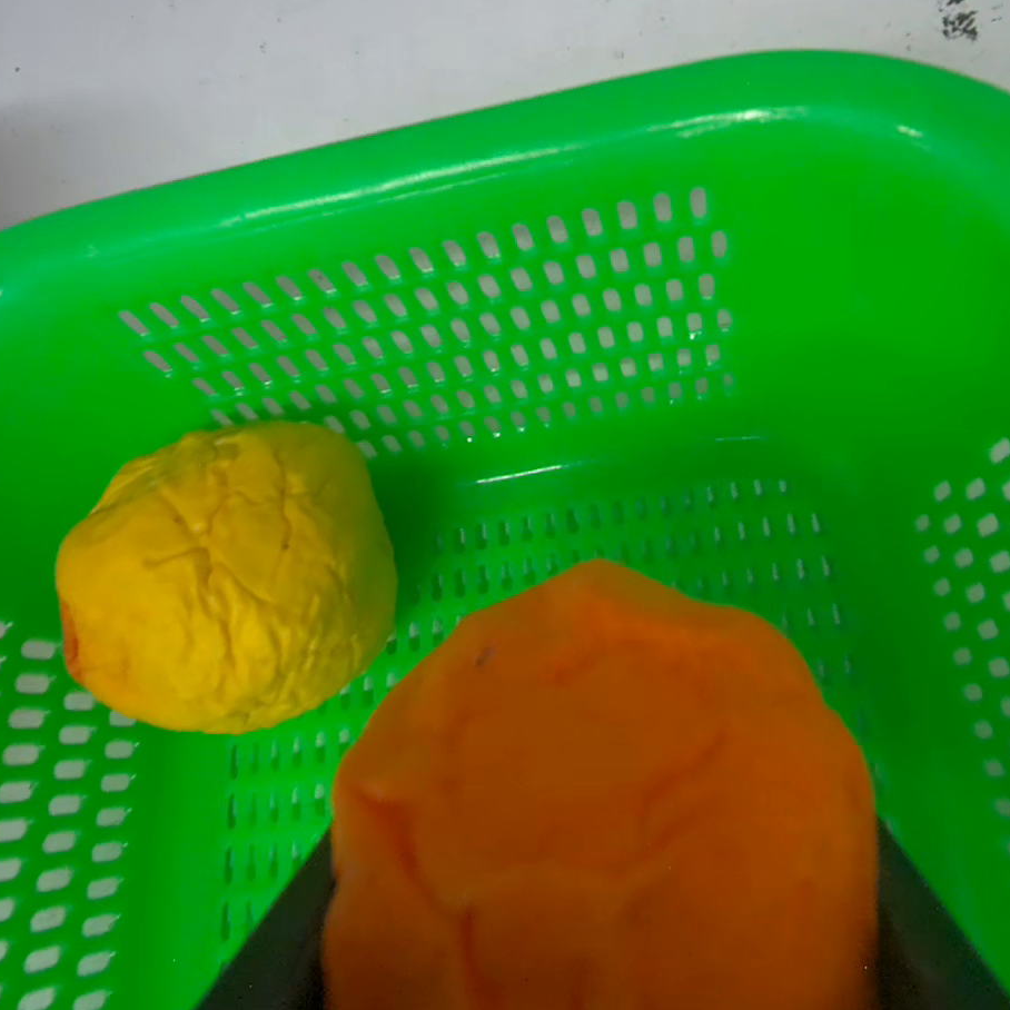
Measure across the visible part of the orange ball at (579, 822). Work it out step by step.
True size ~ 5.3 cm
Edge pixels: (333, 822), (878, 822)
Size in the image = 878 - 333 = 545 px
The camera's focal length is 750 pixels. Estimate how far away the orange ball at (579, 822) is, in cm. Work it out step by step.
Distance from the camera = focal length * true size / size in the image = 750 * 5.3 / 545 = 7.3 cm
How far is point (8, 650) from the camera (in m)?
0.171
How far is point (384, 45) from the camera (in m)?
0.295
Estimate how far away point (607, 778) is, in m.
0.070
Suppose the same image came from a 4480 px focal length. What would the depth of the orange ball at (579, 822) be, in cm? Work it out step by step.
Distance from the camera = focal length * true size / size in the image = 4480 * 5.3 / 545 = 43.6 cm
